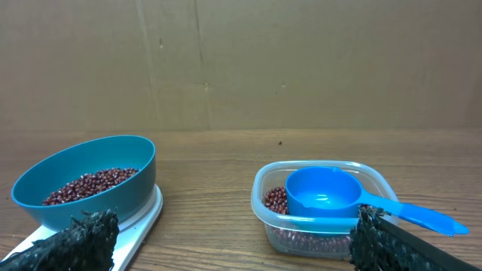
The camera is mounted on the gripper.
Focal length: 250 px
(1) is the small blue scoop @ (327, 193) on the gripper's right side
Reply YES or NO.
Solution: YES
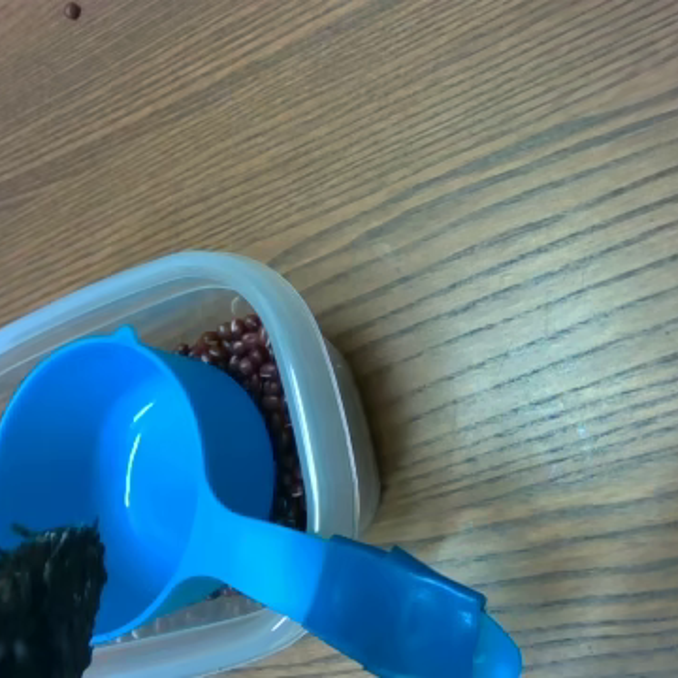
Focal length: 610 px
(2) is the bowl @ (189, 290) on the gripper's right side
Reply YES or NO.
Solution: NO
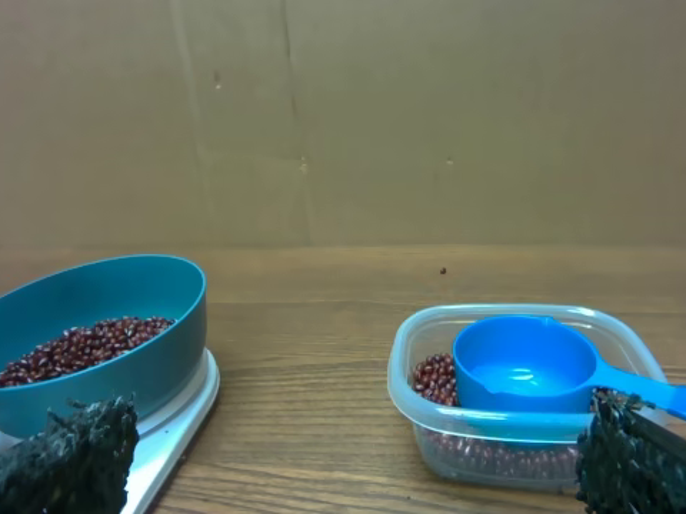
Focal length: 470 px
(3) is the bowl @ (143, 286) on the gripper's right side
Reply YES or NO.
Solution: NO
